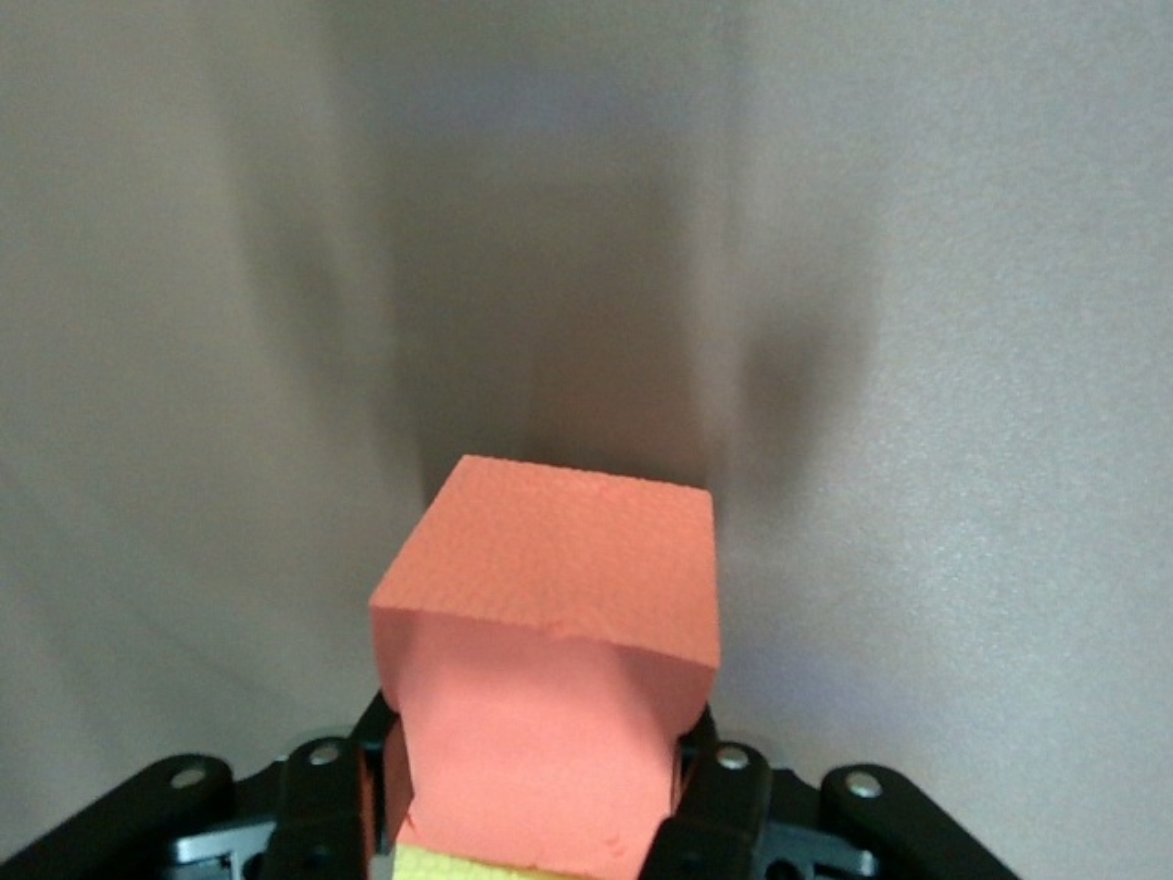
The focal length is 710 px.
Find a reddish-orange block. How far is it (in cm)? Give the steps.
Location: (543, 609)
Opposite edges: (374, 641), (707, 692)
Apparent size = sqrt((707 - 374)^2 + (692 - 641)^2) = 337 px
Physical size ≈ 5.8 cm
Depth = focal length * physical size / apparent size = 710 * 5.8 / 337 = 12.2 cm
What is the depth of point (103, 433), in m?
0.217
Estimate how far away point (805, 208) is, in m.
0.141
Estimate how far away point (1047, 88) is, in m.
0.123
